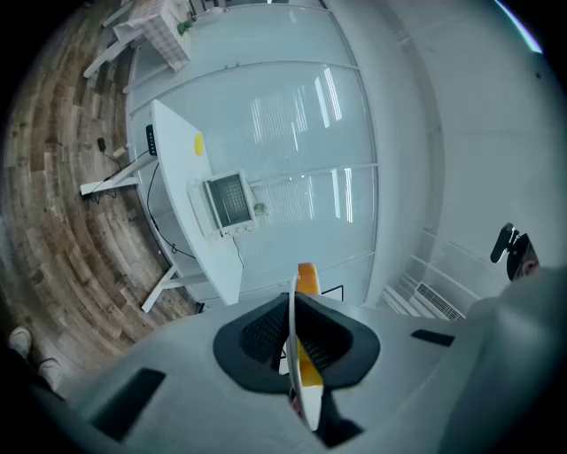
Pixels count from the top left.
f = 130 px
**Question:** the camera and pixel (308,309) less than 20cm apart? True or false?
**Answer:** true

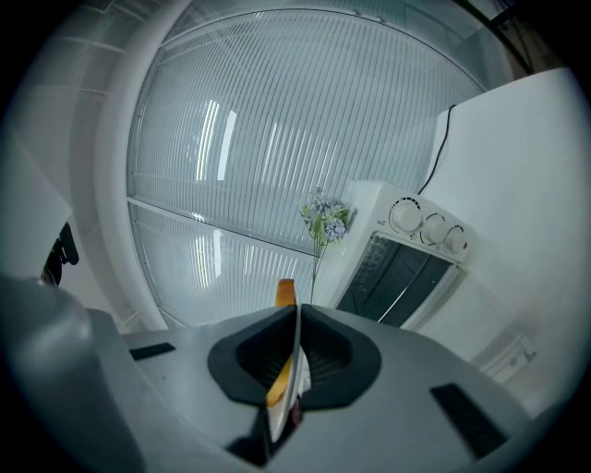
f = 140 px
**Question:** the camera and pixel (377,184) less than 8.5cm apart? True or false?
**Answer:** false

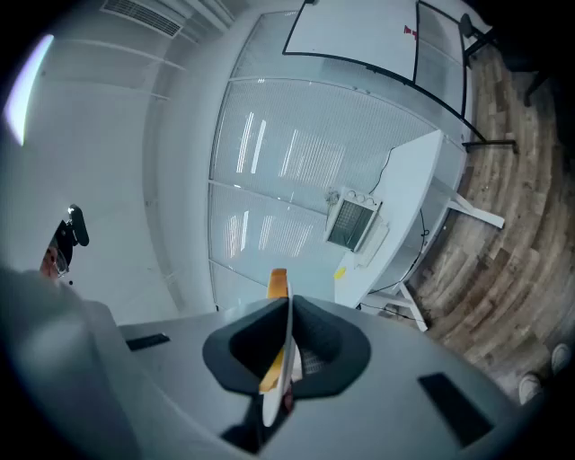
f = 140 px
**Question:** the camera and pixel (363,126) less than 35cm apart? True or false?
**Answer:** false

